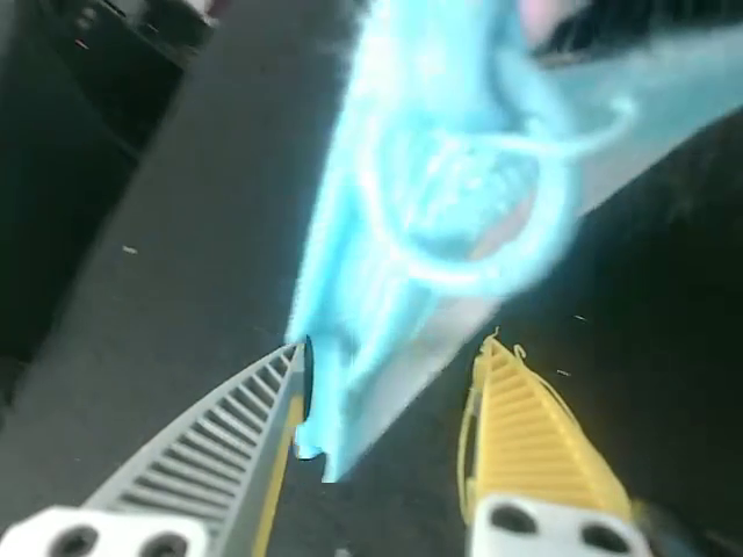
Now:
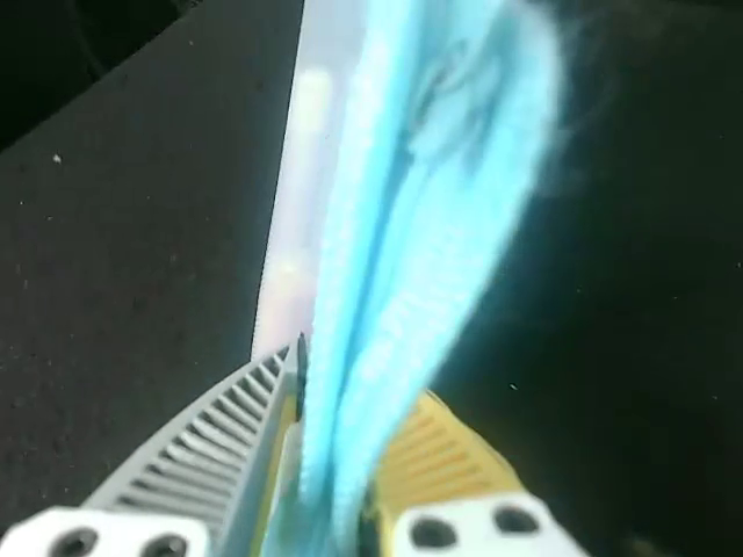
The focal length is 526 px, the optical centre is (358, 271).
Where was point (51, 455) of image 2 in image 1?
hidden
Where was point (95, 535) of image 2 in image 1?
on the gripper
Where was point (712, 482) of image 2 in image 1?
out of view
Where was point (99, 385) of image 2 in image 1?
hidden
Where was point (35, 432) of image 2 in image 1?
hidden
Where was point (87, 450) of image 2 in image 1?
hidden
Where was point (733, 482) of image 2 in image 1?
out of view
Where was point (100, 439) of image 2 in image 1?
hidden
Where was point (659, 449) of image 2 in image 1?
[740, 345]
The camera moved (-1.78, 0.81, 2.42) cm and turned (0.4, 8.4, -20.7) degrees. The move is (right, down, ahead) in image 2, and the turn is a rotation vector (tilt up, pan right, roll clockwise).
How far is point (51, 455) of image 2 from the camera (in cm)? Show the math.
Match in image 1: hidden, so can't triangulate
Depth by eye: about 31.6 cm
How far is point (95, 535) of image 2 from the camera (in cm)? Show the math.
Match in image 1: it moves with the camera, so can't triangulate
Depth by eye: about 7.1 cm
